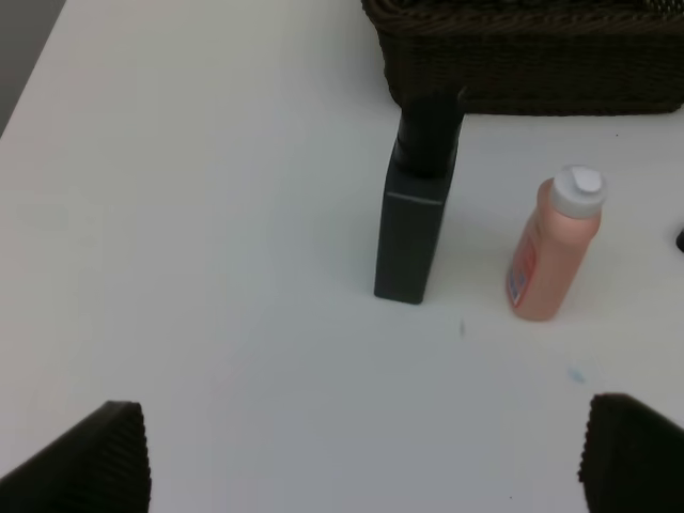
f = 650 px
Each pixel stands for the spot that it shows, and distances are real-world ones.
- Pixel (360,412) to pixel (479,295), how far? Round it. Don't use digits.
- Twelve centimetres.
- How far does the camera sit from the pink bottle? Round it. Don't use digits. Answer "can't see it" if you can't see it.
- Thirty-seven centimetres.
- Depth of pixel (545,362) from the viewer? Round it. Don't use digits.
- Forty-one centimetres.
